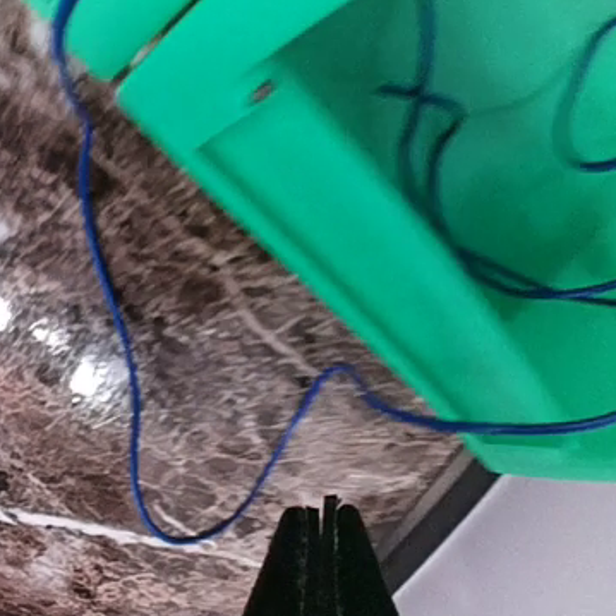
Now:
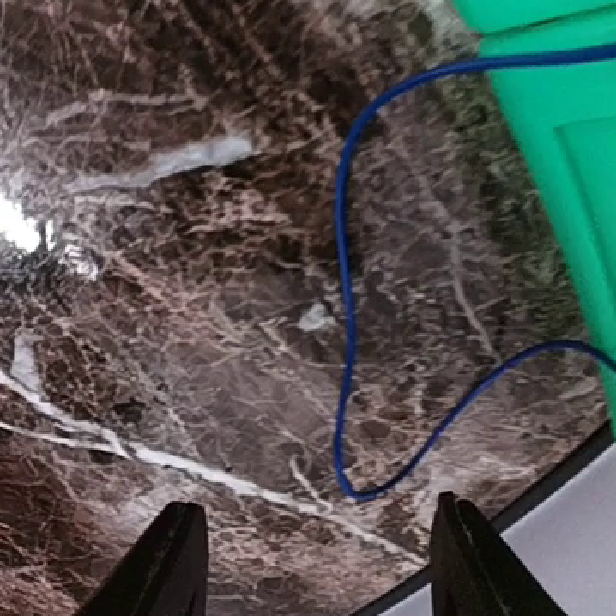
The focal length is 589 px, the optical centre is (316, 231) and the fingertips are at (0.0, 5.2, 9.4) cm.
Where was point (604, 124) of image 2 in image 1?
[234, 131]
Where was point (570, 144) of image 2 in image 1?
[224, 161]
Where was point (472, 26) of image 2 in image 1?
[100, 77]
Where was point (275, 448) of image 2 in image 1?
[134, 496]
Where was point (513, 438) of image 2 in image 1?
[377, 450]
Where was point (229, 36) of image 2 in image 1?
out of view
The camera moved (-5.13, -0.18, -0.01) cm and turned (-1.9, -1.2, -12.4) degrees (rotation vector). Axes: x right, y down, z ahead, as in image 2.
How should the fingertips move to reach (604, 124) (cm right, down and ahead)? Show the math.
Match in image 1: (234, 131)
Lens distortion: too large to triangulate
Depth ≈ 8.4 cm
Right of the camera ≈ 4.5 cm
Down from the camera ≈ -1.7 cm
Offset = (right, down, depth) − fingertips = (4.5, -1.7, 8.4) − (0.0, 5.2, 9.4) = (4.5, -6.9, -1.0) cm
Would closing now pinch that exact spot? no
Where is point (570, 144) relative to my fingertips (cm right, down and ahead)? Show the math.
Match in image 1: (224, 161)
Lens distortion: noticeable, but triangulation still works here
With the camera's turn undone = (224, 161) rotated by (1.9, 1.2, 12.4) degrees = (255, 125)
Disparity in x = 255 − 570 = -315 px
Pixels from centre = 255 − 316 = -61 px
Depth = (focal length × move right − pixels from centre × move ahead) / disparity = (589 × (-5.13) − (-61) × (-0.01)) / (-315) = (-3021.57 − 0.61) / (-315) = -3022.18 / (-315) = 9.6 cm
Right of the camera ≈ 4.4 cm
Down from the camera ≈ -1.5 cm
Offset = (right, down, depth) − fingertips = (4.4, -1.5, 9.6) − (0.0, 5.2, 9.4) = (4.4, -6.7, 0.2) cm
Would closing now pinch that exact spot? no
